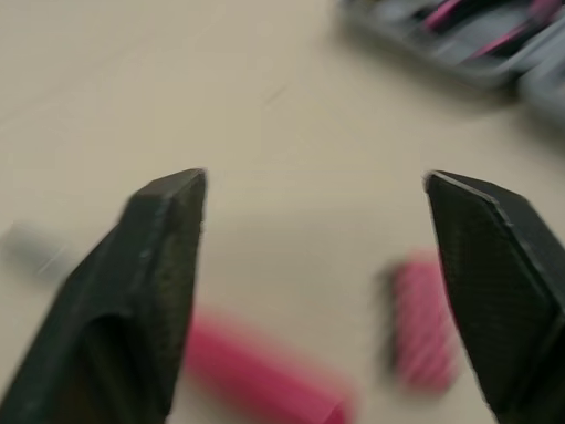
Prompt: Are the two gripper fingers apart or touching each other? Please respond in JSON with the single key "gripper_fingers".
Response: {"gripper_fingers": "apart"}

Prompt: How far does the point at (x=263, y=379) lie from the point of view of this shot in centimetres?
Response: 14.1 centimetres

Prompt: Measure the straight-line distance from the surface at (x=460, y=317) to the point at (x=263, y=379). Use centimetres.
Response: 7.9 centimetres

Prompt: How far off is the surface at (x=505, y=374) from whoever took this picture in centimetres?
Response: 6.6 centimetres

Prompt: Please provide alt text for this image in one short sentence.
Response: Blurred view between two dark gripper fingers of pinkish-red objects on a pale surface.

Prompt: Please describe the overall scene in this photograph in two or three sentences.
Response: The photograph looks past two dark gripper fingers towards a pale, cream-coloured surface. Two blurred pinkish-red objects lie near the bottom, and a grey case or tray holding black and pink items is partly visible at the top right. A faint greyish object also appears at the left edge.

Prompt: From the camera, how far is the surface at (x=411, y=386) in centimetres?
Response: 14.9 centimetres

